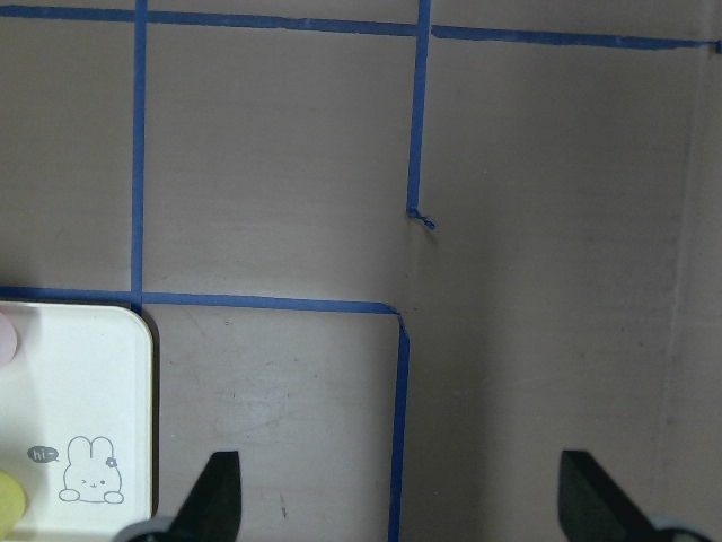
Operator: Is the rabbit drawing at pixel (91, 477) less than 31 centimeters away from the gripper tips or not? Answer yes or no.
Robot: no
